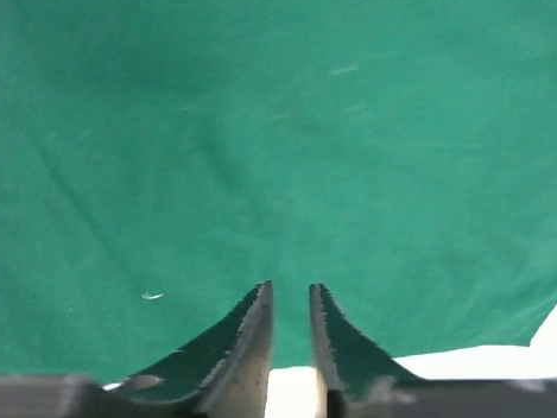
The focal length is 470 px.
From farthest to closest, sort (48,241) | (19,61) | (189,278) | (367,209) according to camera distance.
(367,209) > (189,278) > (48,241) > (19,61)

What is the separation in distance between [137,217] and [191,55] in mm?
83

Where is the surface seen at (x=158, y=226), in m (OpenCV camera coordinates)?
(-0.060, 0.009, 0.240)

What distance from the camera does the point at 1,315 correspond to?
0.764 feet

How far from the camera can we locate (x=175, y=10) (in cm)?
18.4

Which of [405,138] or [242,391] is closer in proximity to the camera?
[242,391]

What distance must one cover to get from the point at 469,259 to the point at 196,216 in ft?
0.819

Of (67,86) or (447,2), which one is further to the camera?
(447,2)

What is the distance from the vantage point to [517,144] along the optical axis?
318 mm

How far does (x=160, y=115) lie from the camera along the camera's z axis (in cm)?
20.6

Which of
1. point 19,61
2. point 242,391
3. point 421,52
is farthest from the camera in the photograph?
point 421,52

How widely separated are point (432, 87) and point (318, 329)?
0.199 m

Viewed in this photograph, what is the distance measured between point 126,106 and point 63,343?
0.469 feet

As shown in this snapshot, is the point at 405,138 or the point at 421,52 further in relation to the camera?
the point at 405,138

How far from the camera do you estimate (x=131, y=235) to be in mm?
237

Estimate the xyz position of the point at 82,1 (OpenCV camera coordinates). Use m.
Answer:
(-0.068, -0.072, 0.171)

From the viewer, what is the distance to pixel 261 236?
0.273 meters

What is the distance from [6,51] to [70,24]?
24 mm

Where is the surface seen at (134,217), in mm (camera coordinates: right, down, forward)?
(-69, 5, 231)

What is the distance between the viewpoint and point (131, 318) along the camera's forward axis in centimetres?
26.9

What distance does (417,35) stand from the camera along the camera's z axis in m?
0.234

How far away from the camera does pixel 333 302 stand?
120 mm

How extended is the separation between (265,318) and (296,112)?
134mm
